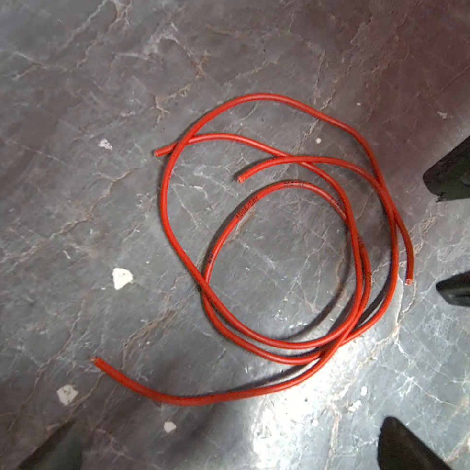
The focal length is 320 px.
the coil located at (363,276) sideways correction - 0.071 metres right.
viewer distance to the coil located at (363,276) - 0.172 metres.
